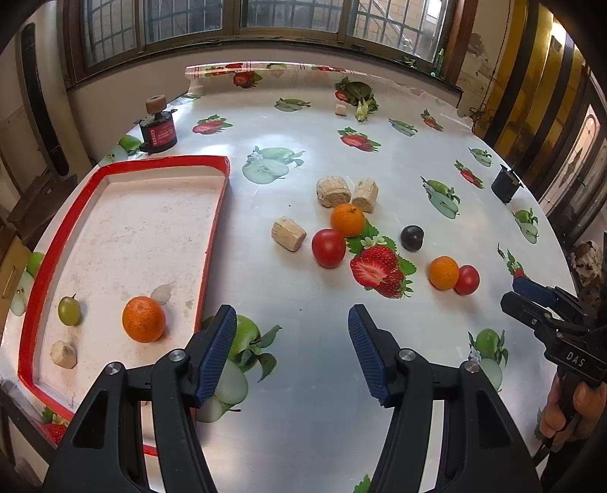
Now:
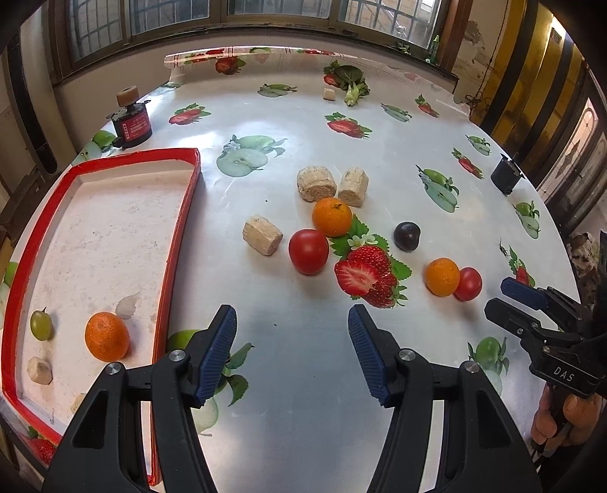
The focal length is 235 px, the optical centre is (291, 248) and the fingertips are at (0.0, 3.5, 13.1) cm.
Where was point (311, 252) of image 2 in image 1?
[331, 248]
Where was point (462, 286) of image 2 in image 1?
[461, 282]
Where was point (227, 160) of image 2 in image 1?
[252, 169]
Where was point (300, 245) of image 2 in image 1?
[321, 242]
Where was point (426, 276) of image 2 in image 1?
[429, 272]
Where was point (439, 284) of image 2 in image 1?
[441, 279]
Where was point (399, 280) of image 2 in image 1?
[405, 275]
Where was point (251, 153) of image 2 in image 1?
[273, 163]
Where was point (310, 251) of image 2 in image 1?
[331, 248]
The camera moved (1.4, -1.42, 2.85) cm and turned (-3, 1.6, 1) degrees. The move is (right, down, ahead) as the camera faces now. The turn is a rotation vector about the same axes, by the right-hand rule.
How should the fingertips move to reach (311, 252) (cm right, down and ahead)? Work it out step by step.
Match in image 1: (331, 248)
Lens distortion: small
Without the rotation = (331, 248) rotated by (3, -1.6, -1) degrees = (324, 235)
Parallax in y = 235 − 252 = -17 px
Pixels from centre = 235 − 248 = -13 px
Depth = (focal length × move down − pixels from centre × move ahead) / parallax = (235 × (-1.42) − (-13) × 2.85) / (-17) = (-333.7 − (-37.05)) / (-17) = -296.65 / (-17) = 17.4 cm
Right of the camera = (x − centre x) × depth / focal length = (311 − 291) × 17.4 / 235 = 1.5 cm
Down from the camera = (y − centre y) × depth / focal length = (252 − 248) × 17.4 / 235 = 0.3 cm
Offset = (right, down, depth) − fingertips = (1.5, 0.3, 17.4) − (0.0, 3.5, 13.1) = (1.5, -3.2, 4.3) cm
Between the fingers? no
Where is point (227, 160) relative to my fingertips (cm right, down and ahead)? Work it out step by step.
Match in image 1: (252, 169)
Lens distortion: too large to triangulate
Estimated depth ≈ 25.6 cm
Right of the camera ≈ -7.6 cm
Down from the camera ≈ -10.4 cm
Offset = (right, down, depth) − fingertips = (-7.6, -10.4, 25.6) − (0.0, 3.5, 13.1) = (-7.6, -13.9, 12.5) cm
Between the fingers? no
